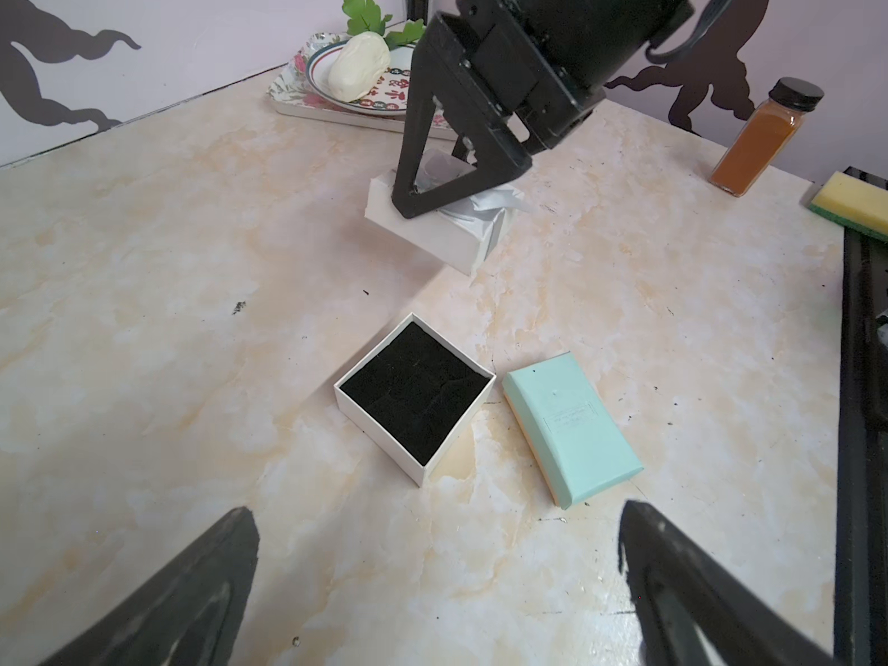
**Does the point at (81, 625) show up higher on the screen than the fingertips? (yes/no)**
no

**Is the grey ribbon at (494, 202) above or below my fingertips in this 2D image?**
above

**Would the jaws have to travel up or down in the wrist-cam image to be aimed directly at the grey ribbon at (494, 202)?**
up

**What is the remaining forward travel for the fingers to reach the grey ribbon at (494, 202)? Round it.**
~15 cm

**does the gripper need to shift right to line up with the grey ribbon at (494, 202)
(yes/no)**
yes

